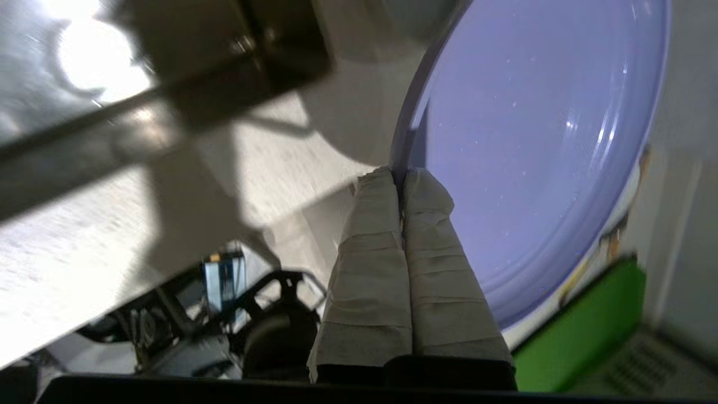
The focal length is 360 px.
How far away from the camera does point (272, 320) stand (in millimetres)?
390

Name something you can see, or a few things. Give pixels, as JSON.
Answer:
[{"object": "lavender plate", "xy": [538, 141]}]
